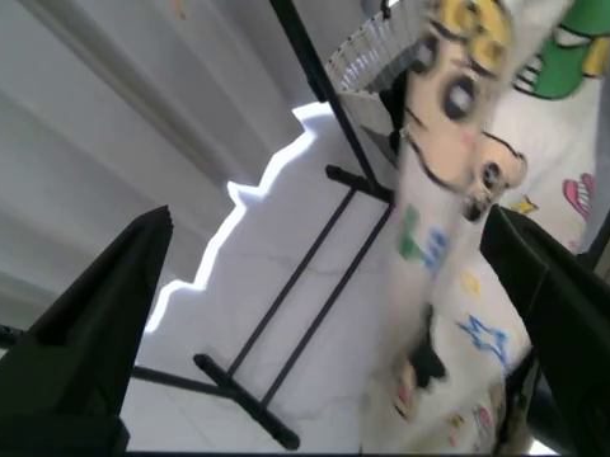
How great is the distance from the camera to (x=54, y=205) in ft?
2.95

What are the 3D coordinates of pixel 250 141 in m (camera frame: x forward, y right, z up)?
(1.254, -0.165, 0.264)

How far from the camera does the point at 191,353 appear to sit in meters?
1.19

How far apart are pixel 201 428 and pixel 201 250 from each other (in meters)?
0.50

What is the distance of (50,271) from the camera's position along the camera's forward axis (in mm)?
957

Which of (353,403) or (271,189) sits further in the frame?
(271,189)

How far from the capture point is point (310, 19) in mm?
1158

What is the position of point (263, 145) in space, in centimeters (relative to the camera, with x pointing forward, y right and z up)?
(129.5, -13.0, 26.1)

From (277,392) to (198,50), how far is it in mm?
899

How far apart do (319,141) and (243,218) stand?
0.36 meters

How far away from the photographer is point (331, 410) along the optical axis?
1015 mm

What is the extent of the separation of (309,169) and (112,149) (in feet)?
2.02

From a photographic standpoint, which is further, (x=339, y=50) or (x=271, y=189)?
(x=271, y=189)

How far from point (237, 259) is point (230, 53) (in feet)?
1.95

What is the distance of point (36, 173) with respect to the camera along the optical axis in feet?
2.78

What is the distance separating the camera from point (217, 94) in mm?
1109

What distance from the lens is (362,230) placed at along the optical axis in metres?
1.22

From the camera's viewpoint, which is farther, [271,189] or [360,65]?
[271,189]

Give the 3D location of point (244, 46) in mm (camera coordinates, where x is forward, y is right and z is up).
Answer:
(1080, -160, 481)

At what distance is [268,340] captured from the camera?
1146 mm

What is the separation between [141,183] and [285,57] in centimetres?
54.5
